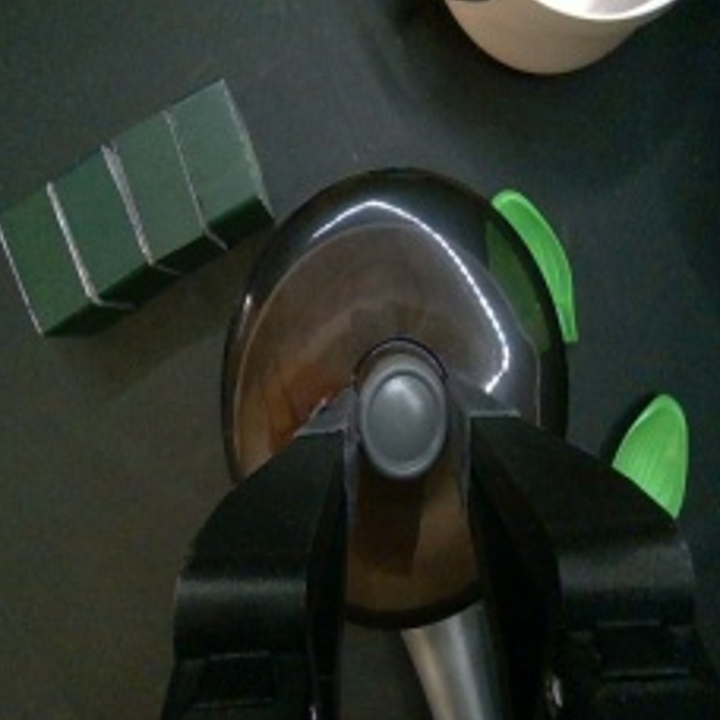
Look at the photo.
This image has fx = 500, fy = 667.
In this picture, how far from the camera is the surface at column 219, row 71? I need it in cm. It's roughly 24.3 cm from the lens.
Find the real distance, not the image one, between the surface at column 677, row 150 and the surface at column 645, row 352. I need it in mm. Roughly 78 mm in a straight line.
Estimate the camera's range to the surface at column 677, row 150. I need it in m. Looks like 0.241 m.
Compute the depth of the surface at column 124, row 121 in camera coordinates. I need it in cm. Close to 24.4 cm.
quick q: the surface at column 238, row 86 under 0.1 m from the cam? No.
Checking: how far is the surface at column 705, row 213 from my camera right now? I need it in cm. 24.1 cm.
